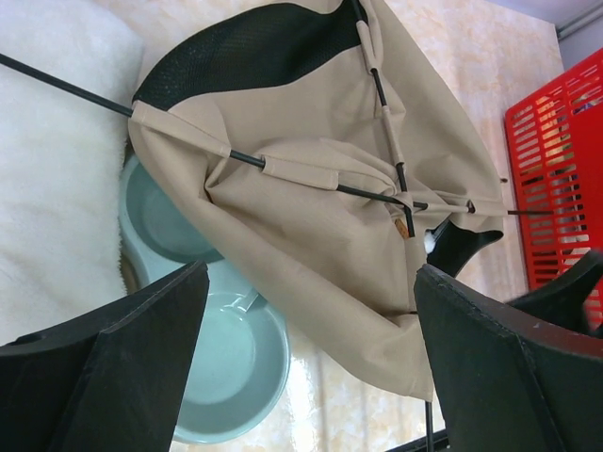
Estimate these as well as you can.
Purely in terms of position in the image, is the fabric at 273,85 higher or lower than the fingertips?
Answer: Higher
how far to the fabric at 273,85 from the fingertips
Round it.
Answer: Around 0.33 metres
